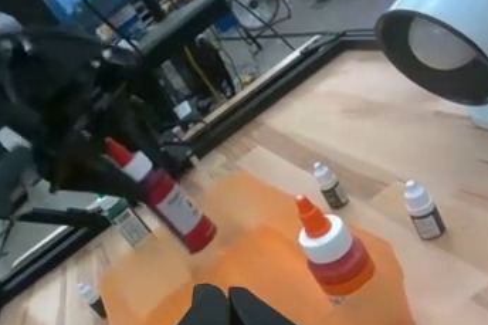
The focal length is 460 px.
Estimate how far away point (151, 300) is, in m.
0.508
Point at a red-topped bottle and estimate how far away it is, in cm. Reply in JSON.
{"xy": [169, 202], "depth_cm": 38.0}
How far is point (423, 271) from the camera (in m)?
0.329
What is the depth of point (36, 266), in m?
0.785
